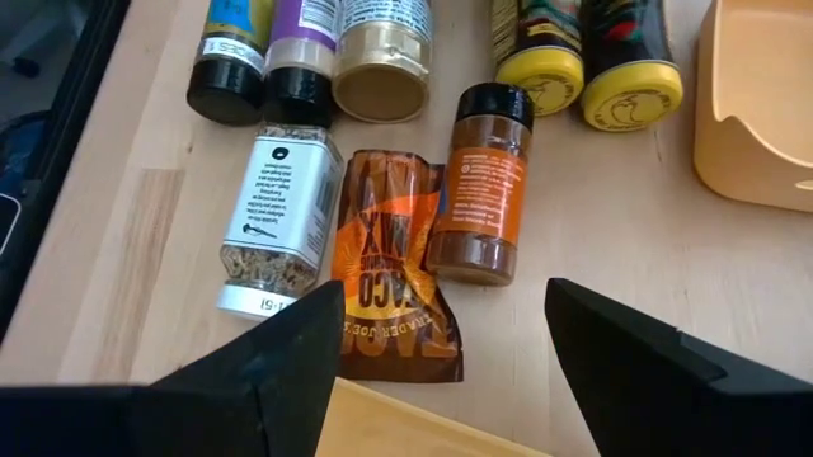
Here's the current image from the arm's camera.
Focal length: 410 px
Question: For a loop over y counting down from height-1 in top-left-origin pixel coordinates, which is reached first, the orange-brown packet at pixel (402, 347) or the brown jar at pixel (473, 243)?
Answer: The orange-brown packet.

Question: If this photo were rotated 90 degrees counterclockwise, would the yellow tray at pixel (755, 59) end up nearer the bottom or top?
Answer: Top.

